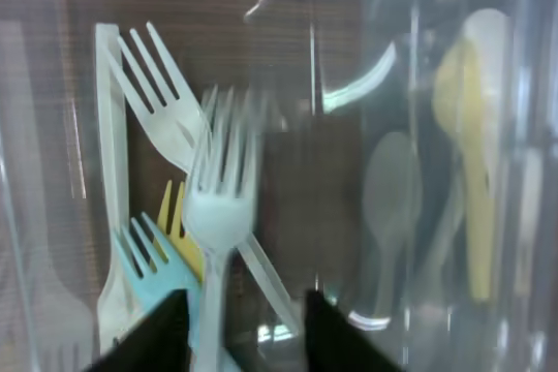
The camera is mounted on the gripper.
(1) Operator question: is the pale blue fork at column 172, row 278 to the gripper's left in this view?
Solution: Yes.
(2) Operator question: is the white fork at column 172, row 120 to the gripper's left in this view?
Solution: Yes.
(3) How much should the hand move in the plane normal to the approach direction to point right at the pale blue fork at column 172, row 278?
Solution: Go 3.3 cm left and 3.0 cm down.
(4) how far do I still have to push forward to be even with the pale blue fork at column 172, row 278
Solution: Roughly 4.5 cm ahead of the tips.
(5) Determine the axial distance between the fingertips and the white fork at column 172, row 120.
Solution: Looks like 8.2 cm.
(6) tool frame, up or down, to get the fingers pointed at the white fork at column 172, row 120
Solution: Go up.
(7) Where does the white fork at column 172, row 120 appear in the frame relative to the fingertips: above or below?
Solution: In the frame, the white fork at column 172, row 120 is above the fingertips.
